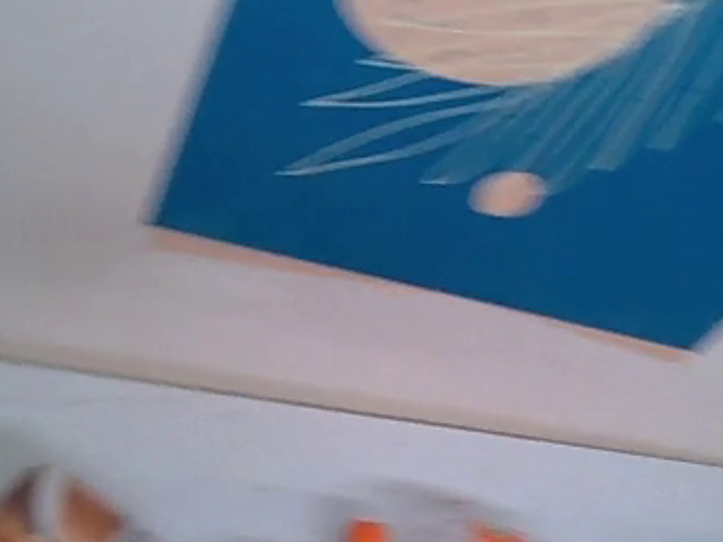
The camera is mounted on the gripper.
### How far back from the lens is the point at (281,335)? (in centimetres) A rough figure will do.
Around 56 cm.

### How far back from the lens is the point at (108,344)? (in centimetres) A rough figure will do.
Around 55 cm.

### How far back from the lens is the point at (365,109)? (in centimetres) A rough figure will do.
Around 44 cm.

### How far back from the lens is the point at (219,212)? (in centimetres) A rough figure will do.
Around 48 cm.

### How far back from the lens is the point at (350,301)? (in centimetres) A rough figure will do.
Around 55 cm.

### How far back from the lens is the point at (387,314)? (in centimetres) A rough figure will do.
Around 56 cm.

